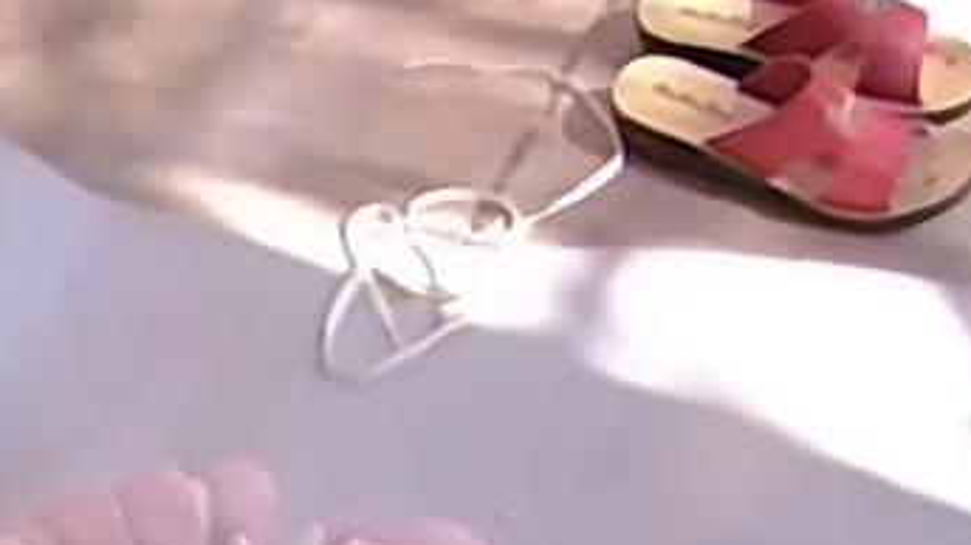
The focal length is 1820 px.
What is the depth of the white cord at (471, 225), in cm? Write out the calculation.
Edges: (595, 90), (320, 367)
Physical size: about 24.9 cm
Apparent size = sqrt((595 - 320)^2 + (367 - 90)^2) = 390 px
Depth = focal length * physical size / apparent size = 1820 * 24.9 / 390 = 116.2 cm
